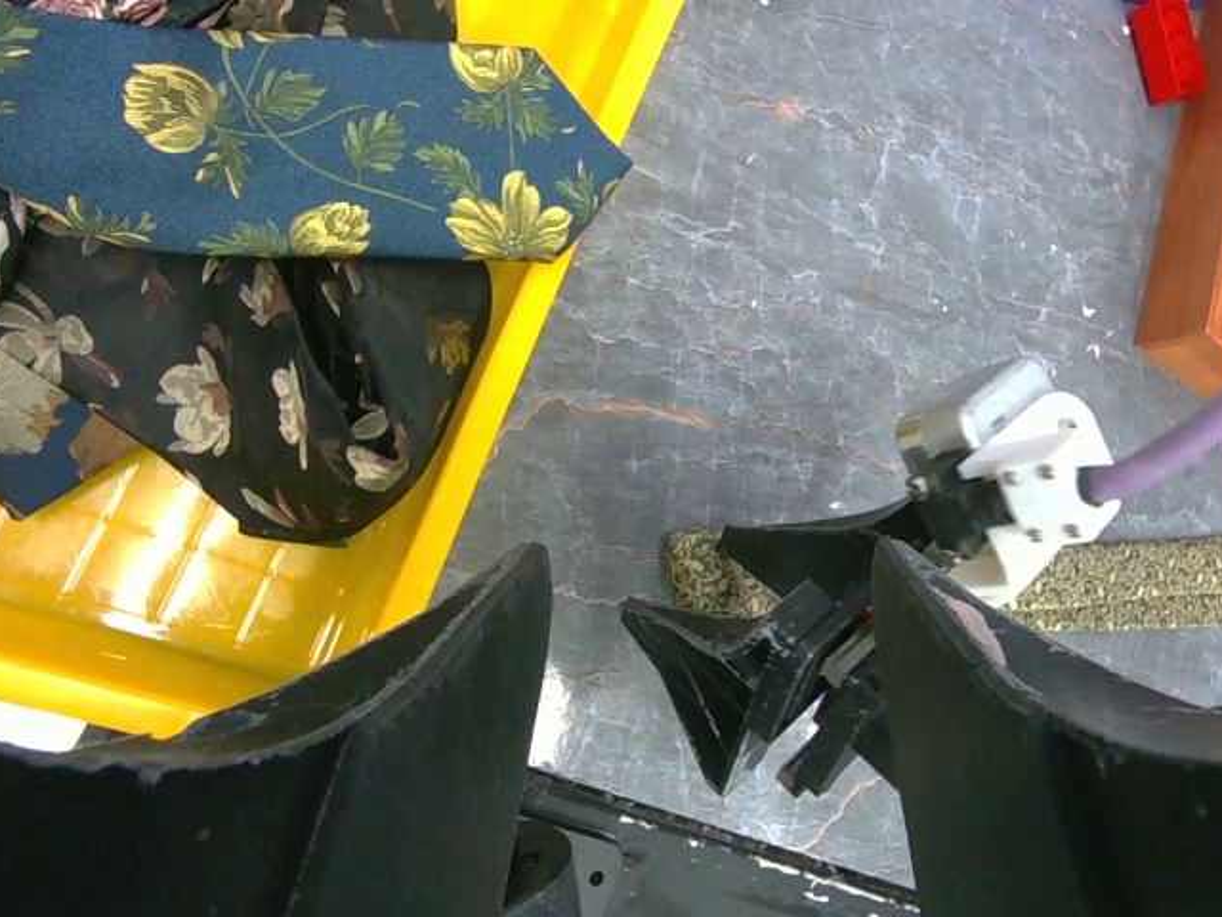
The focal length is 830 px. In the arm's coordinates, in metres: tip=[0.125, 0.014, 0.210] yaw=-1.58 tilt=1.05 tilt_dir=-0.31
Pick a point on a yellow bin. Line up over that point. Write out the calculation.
Yellow bin: pixel (102, 612)
Spot straight below the gripper: (478, 553)
Gap right in the picture ≈ -0.122 m
Gap up in the picture ≈ -0.017 m
Picture right, in the arm's axes = (cos(yaw), sin(yaw)) = (cos(-1.58), sin(-1.58)) = (-0.009, -1.000)
Picture up, in the arm's axes = (-sin(yaw), cos(yaw)) = (1.000, -0.009)
Move = gap right × picture right + gap up × picture up = -0.122 × (-0.009, -1.000) + (-0.017) × (1.000, -0.009) = (-0.016, 0.122) m
New position = tip + move = (0.125, 0.014) + (-0.016, 0.122) = (0.109, 0.136) m
Distance to move = √((-0.016)² + 0.122²) = 0.123 m
Lined up before moving (within 0.02 m)? 0.123 ≥ 0.02, so no
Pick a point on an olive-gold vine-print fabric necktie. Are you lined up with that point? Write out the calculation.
Olive-gold vine-print fabric necktie: pixel (214, 191)
Spot straight below the gripper: (478, 553)
Gap right in the picture ≈ -0.090 m
Gap up in the picture ≈ 0.104 m
Picture right, in the arm's axes = (cos(yaw), sin(yaw)) = (cos(-1.58), sin(-1.58)) = (-0.009, -1.000)
Picture up, in the arm's axes = (-sin(yaw), cos(yaw)) = (1.000, -0.009)
Move = gap right × picture right + gap up × picture up = -0.090 × (-0.009, -1.000) + 0.104 × (1.000, -0.009) = (0.105, 0.089) m
New position = tip + move = (0.125, 0.014) + (0.105, 0.089) = (0.230, 0.103) m
Distance to move = √(0.105² + 0.089²) = 0.138 m
Lined up (within 0.02 m)? 0.138 ≥ 0.02, so no
